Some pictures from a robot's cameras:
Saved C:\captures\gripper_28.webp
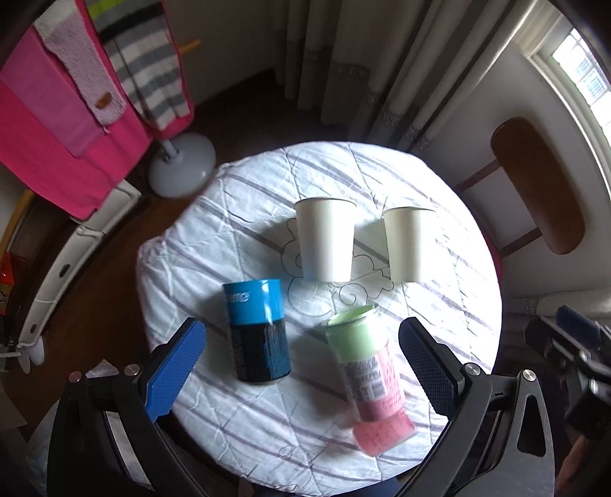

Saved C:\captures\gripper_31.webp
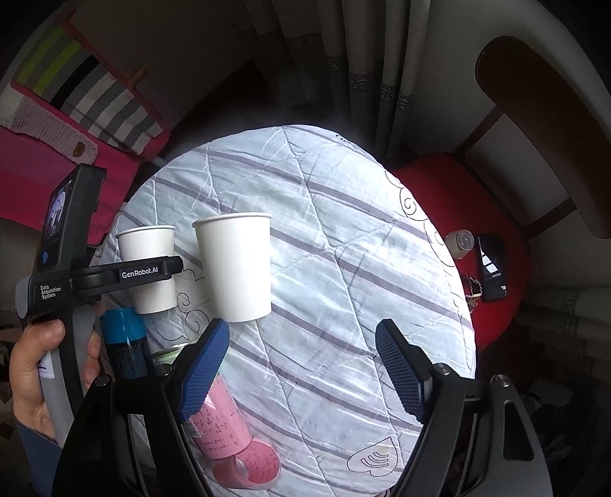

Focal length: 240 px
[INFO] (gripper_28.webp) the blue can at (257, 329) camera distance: 21.7 cm
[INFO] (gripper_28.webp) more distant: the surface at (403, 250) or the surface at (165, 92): The surface at (165, 92)
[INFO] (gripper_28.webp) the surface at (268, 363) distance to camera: 21.4 cm
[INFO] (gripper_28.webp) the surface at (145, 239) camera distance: 98.9 cm
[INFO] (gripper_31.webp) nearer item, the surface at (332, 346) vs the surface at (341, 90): The surface at (332, 346)
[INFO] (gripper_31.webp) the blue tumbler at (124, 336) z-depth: 21.7 cm
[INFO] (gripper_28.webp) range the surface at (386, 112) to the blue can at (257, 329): 81.1 cm
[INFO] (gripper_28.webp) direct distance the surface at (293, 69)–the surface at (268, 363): 118.4 cm
